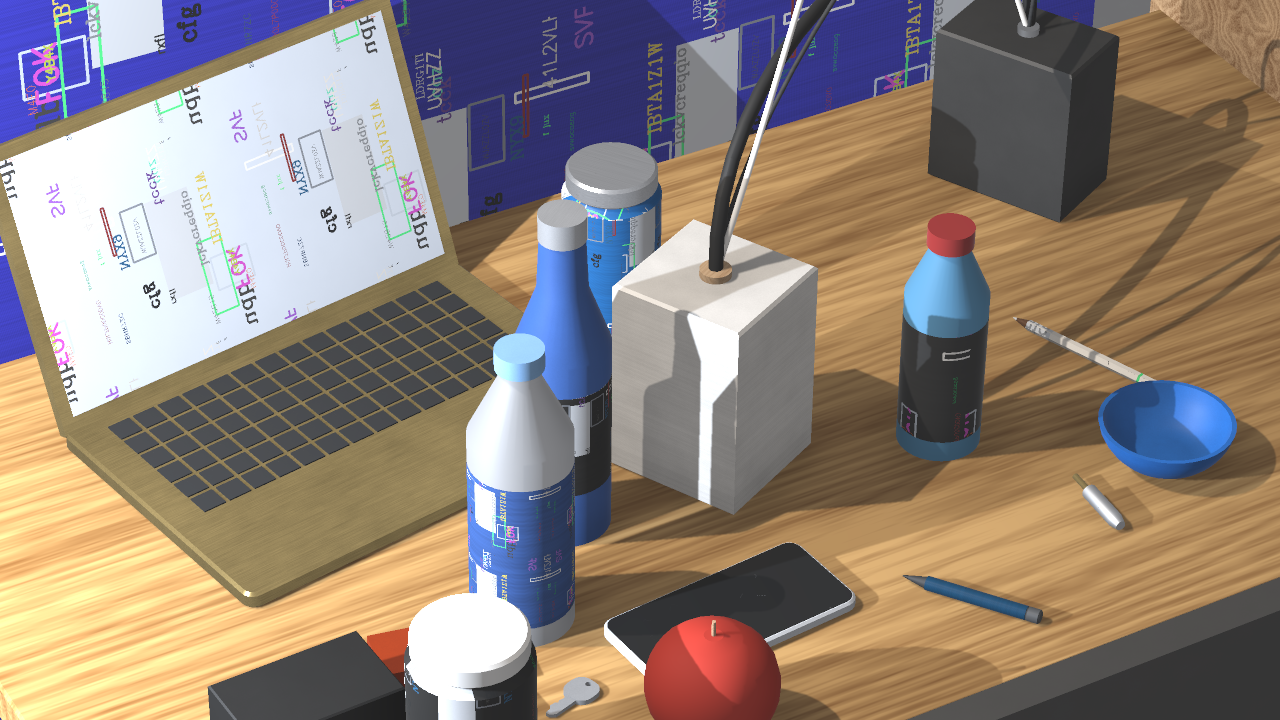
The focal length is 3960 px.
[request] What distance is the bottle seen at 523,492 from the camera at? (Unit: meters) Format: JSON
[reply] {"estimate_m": 2.32}
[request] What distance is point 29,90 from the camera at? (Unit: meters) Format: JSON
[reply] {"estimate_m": 2.64}
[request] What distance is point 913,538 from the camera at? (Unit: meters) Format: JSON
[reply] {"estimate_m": 2.48}
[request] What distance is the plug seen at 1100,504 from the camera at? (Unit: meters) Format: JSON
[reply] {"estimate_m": 2.49}
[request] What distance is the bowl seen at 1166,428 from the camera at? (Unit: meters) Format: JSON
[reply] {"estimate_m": 2.56}
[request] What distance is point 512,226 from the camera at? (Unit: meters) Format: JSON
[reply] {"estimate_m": 2.75}
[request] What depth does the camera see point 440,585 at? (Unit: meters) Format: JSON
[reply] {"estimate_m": 2.44}
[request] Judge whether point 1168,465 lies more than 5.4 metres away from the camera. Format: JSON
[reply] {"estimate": false}
